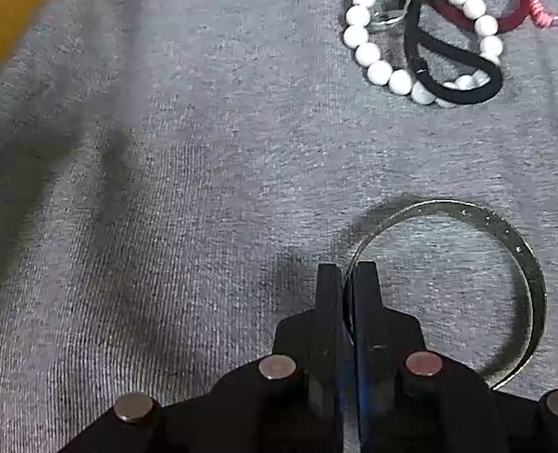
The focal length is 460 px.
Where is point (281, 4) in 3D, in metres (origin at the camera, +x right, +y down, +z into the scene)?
(-0.001, -0.096, 0.183)

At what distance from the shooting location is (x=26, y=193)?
15.0 centimetres

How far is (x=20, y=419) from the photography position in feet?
0.387

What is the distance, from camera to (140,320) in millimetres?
134

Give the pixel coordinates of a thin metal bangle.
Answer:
[518,251]

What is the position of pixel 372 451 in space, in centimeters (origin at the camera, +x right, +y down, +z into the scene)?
(1.5, 3.9, 7.2)

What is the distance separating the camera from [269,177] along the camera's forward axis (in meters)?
0.153

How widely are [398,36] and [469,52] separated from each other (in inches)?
1.20

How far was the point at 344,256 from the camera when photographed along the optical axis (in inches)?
5.53

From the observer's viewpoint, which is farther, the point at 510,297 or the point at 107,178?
the point at 107,178

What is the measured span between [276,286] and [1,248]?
9.7 cm

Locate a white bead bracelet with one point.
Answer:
[367,47]

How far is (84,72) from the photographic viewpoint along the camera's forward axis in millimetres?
173

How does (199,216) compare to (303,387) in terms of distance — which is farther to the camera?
(199,216)

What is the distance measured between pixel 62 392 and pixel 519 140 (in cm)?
17.8

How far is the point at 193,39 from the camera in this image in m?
0.179

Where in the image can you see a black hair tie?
(451, 88)

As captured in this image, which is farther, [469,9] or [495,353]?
[469,9]

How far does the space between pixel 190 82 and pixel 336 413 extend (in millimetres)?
137

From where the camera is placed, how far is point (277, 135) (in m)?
0.159
